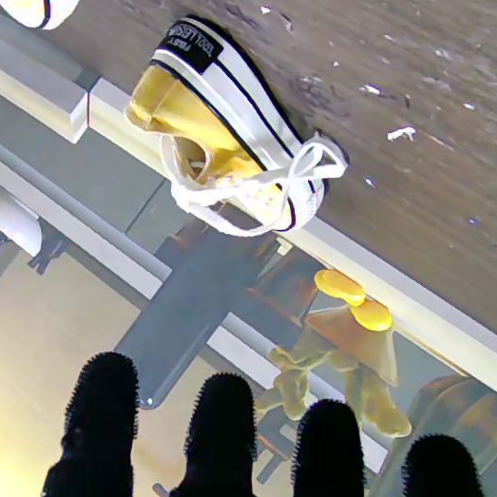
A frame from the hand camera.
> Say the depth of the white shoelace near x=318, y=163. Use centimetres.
37 centimetres
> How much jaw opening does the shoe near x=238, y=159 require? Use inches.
4 inches
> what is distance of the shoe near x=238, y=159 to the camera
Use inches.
14 inches
